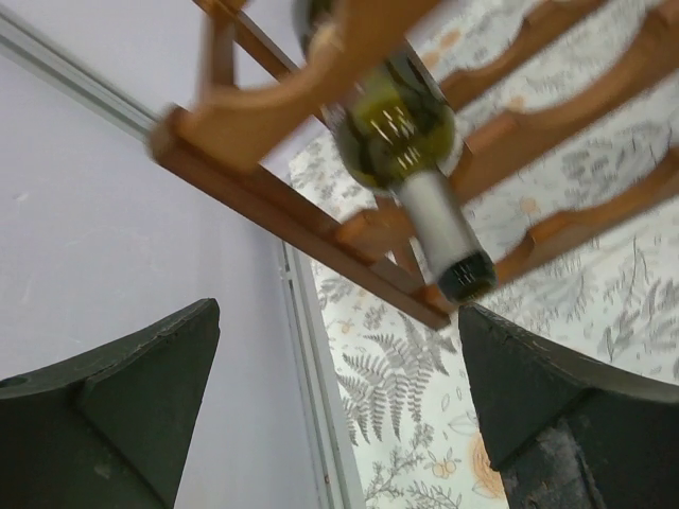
Would the scalloped rail located at (543, 18) need a longer hook than the bottle located at (393, 126) to pull it in to the camera? yes
Is it false that the scalloped rail located at (543, 18) is closer to the camera than the bottle located at (393, 126)? yes
In the camera's view, which way, left or right, should the scalloped rail located at (543, 18) be pushed to move it toward the gripper? left
If the frame were rotated by two half-turns, where would the bottle located at (393, 126) sit relative to the scalloped rail located at (543, 18), left or right? left
